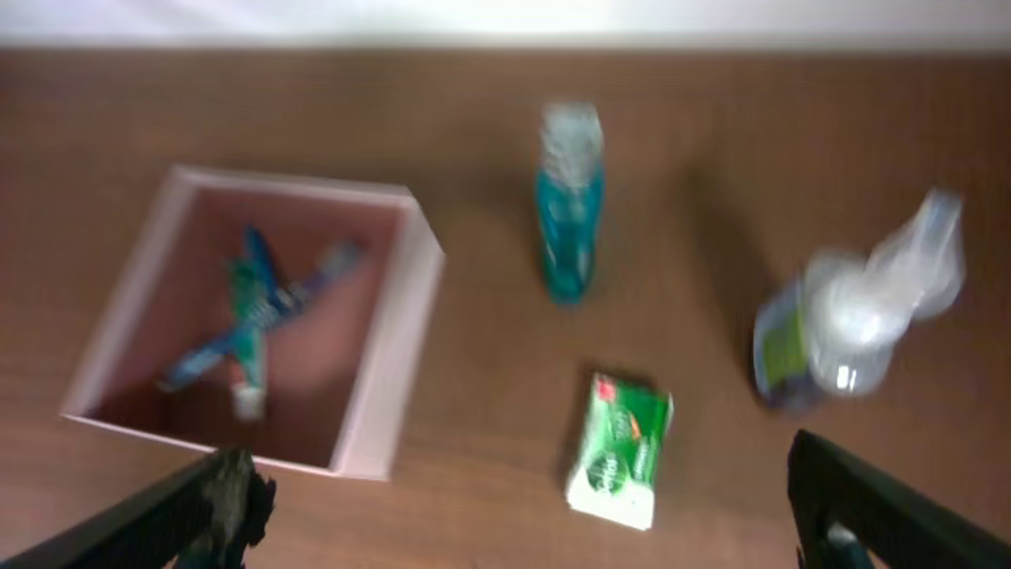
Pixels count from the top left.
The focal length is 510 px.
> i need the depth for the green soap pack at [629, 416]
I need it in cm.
roughly 34.7 cm
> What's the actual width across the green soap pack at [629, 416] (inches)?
roughly 2.0 in
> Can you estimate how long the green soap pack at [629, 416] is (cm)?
roughly 8.8 cm
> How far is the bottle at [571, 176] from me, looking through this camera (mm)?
roughly 281 mm
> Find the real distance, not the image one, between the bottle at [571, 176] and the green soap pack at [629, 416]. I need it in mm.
roughly 170 mm
